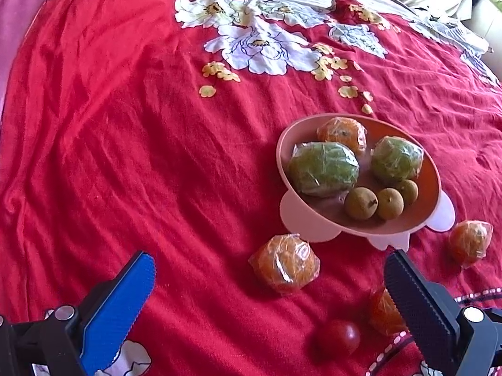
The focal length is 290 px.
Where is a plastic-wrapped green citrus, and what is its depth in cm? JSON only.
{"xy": [320, 168], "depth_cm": 21.0}
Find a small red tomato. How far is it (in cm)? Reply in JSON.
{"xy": [338, 339], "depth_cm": 15.4}
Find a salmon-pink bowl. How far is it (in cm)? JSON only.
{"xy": [318, 220], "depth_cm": 19.4}
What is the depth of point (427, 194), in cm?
23.0
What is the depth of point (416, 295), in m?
0.081
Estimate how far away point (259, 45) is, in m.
0.343
